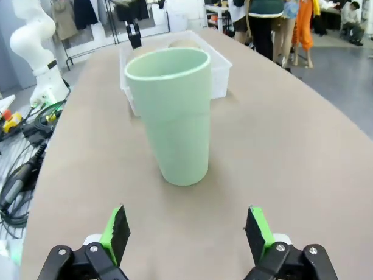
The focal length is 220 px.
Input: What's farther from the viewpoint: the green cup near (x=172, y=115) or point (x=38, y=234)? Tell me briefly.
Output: The farther one is point (x=38, y=234).
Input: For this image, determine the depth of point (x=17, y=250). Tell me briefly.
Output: Around 34.6 cm.
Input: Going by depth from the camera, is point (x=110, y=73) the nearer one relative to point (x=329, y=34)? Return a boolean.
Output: True
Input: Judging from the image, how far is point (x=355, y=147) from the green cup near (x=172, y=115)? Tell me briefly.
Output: They're about 31.3 cm apart.
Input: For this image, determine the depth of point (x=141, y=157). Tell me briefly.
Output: Looks like 34.1 cm.
